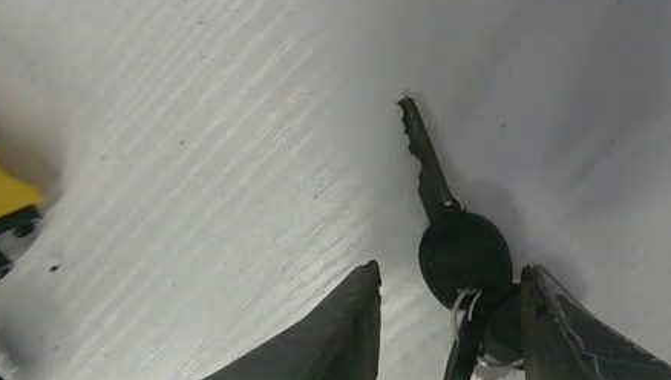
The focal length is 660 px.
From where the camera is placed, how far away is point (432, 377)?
176 mm

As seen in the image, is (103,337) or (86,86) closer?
(86,86)

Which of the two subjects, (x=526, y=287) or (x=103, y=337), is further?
(x=103, y=337)

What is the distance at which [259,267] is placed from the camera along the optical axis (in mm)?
176

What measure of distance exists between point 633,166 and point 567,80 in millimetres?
26

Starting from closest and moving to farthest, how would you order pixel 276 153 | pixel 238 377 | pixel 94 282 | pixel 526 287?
pixel 238 377
pixel 526 287
pixel 276 153
pixel 94 282

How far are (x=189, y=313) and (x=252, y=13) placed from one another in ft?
0.264

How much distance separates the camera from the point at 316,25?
0.503ft

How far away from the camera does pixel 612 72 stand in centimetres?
14.2

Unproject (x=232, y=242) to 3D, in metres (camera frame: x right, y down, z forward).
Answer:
(-0.025, 0.013, 0.175)

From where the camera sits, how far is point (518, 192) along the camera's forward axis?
15.5 centimetres

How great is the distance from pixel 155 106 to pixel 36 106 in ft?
0.097

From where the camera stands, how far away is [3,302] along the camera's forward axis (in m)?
0.195

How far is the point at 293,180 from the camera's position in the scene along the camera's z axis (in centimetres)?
16.6

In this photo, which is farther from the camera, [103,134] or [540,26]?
[103,134]

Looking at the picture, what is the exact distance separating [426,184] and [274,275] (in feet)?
0.154

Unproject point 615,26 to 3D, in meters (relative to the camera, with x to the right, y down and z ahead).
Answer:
(0.062, -0.036, 0.139)

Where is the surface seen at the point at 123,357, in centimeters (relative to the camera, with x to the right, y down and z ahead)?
(-5.7, 4.6, 19.3)

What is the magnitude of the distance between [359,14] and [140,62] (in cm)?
5.3

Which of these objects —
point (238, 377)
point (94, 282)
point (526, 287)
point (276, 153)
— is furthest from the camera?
point (94, 282)

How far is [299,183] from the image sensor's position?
0.166 metres

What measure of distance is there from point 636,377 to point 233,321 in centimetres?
12.3

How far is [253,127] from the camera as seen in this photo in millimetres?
164
